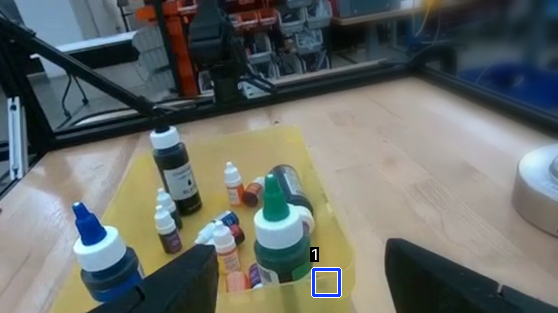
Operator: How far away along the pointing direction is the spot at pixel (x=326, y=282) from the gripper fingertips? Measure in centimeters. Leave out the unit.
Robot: 7.5
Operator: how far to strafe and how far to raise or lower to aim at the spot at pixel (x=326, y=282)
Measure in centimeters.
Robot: 2.1 to the right, then 6.2 down
